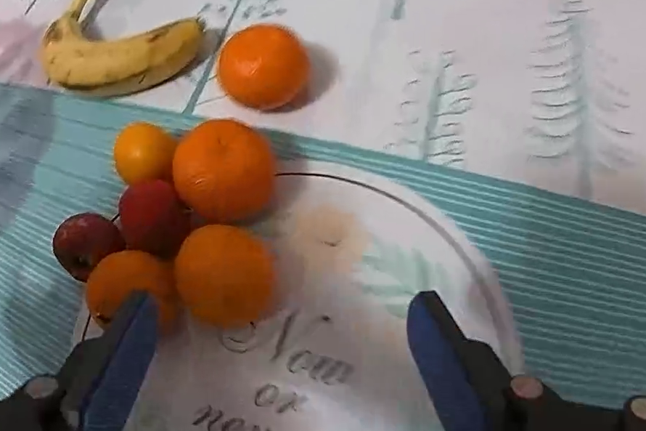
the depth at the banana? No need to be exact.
236 mm

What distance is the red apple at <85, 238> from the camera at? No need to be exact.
185 mm

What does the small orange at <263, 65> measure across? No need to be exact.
44 mm

